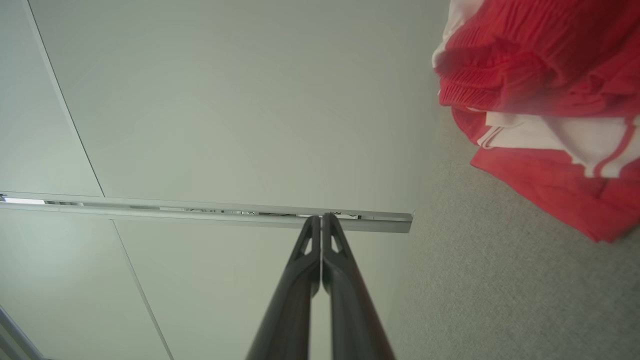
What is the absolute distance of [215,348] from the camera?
926 mm

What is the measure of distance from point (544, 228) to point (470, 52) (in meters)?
0.122

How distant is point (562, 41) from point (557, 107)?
0.044 m

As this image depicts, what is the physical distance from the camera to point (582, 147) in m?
0.117

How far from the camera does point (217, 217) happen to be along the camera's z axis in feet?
2.203

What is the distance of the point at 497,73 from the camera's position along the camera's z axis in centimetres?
14.1

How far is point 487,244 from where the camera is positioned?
8.15 inches

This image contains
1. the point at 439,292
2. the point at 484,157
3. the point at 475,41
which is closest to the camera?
the point at 475,41

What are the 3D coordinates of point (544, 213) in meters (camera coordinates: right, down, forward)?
(0.148, 0.022, 0.152)

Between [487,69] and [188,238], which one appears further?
[188,238]

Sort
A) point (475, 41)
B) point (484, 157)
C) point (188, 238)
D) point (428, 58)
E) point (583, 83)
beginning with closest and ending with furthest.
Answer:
1. point (583, 83)
2. point (475, 41)
3. point (484, 157)
4. point (428, 58)
5. point (188, 238)

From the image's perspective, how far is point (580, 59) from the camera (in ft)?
0.320

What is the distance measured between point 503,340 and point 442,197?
0.164m

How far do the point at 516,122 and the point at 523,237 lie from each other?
0.081 m

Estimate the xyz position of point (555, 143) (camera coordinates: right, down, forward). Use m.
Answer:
(0.136, -0.021, 0.132)

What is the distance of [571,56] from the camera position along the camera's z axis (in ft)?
0.320

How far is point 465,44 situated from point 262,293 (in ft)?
2.771

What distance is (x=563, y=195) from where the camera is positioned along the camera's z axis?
0.440ft

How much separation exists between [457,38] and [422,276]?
311 mm

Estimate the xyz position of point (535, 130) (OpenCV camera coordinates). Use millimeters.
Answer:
(133, -30, 143)

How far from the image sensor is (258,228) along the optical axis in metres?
0.691

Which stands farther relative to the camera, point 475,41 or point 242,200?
point 242,200

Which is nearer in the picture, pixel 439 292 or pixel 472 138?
pixel 472 138
